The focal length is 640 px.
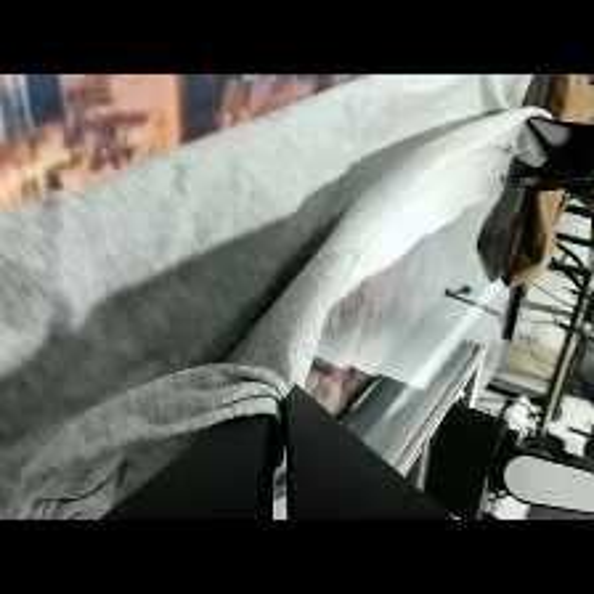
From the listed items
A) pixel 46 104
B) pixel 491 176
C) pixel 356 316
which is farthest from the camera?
pixel 491 176

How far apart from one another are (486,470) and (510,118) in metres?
0.400

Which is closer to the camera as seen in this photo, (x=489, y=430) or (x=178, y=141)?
(x=178, y=141)

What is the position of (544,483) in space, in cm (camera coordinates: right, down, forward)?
(30.3, 20.0, 71.9)

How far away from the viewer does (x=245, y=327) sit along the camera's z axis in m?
0.351

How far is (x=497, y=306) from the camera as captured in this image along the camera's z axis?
100.9cm

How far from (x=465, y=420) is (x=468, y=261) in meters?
0.195

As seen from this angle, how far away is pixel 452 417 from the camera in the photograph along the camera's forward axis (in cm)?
78.6

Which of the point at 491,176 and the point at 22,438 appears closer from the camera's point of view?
the point at 22,438

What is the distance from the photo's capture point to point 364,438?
1.943 feet

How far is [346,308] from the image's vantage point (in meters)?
0.492

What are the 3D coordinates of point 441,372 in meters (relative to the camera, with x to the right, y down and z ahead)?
(0.213, 0.085, 0.823)

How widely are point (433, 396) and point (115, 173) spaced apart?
0.622 metres

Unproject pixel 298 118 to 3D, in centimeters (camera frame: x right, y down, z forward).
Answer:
(1.2, -10.5, 35.4)

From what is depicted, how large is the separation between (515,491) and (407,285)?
1.012 feet

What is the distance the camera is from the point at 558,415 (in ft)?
9.743

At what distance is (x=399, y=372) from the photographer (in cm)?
66.0

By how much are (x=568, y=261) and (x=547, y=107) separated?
7.169 ft

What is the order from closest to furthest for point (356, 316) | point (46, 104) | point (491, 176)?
1. point (46, 104)
2. point (356, 316)
3. point (491, 176)

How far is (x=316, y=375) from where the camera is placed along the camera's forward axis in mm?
488

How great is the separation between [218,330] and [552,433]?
9.797ft

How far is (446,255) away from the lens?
676mm
